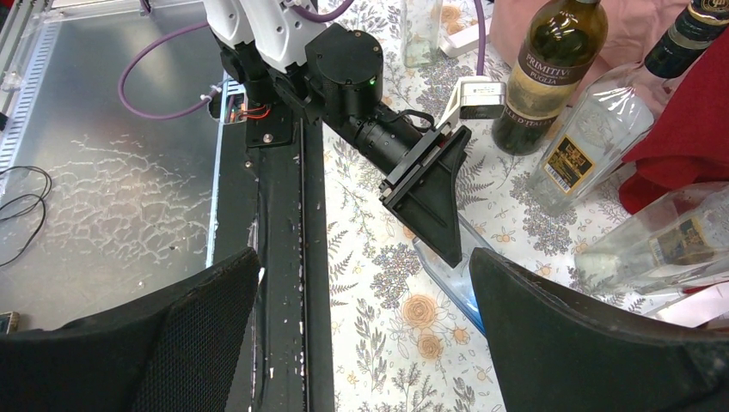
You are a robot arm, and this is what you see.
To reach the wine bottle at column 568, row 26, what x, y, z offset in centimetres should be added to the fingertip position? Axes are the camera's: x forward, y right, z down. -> (19.6, 18.9, -19.2)
